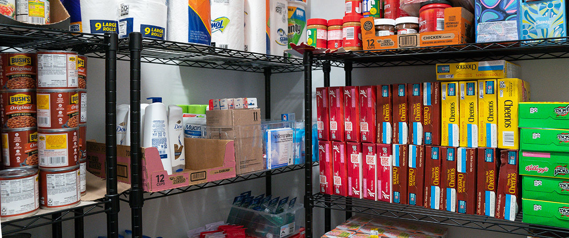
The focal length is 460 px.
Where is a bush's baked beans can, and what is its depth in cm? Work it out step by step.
Location: (60, 187)
Edges: (40, 207), (78, 168)
Size in pixels = √((78 − 40)² + (207 − 168)²) = 54 px
Actual size ≈ 14.0 cm
Depth = focal length × actual size ÷ size in pixels = 460 × 14.0 ÷ 54 = 119.3 cm
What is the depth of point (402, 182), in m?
1.657
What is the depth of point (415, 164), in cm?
163.1
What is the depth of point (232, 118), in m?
1.595
